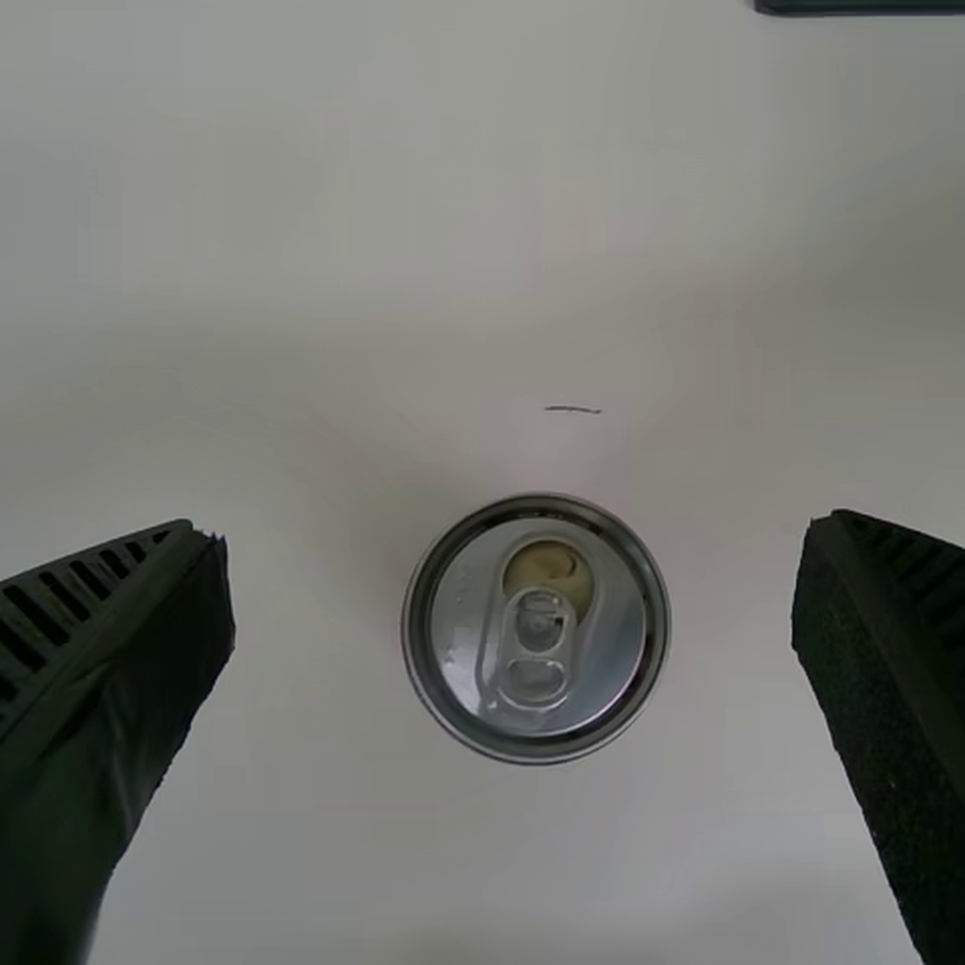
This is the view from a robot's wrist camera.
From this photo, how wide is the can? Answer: About 10.5 centimeters.
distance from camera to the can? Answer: About 30.6 centimeters.
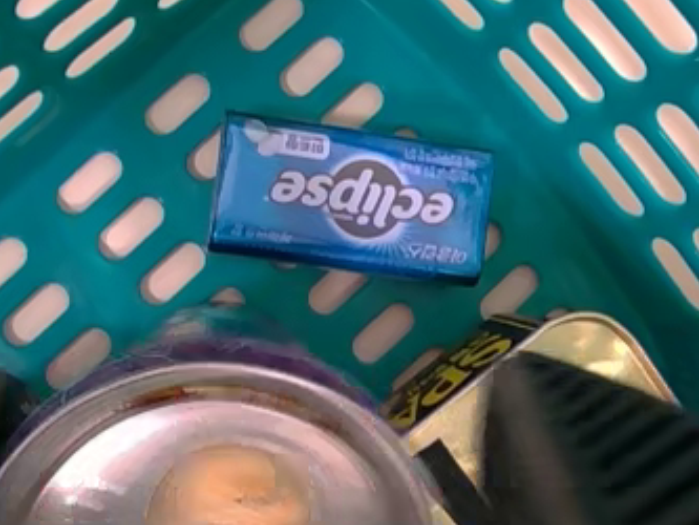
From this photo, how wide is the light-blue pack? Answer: About 3.7 centimeters.
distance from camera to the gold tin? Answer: About 20.5 centimeters.
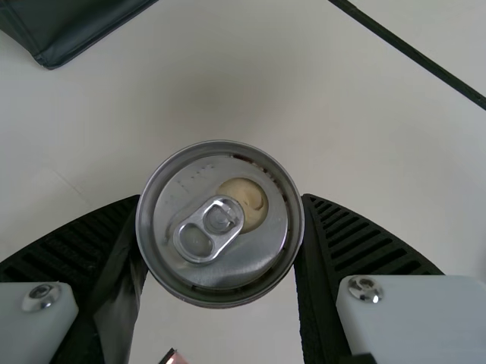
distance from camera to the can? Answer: About 9.8 centimeters.
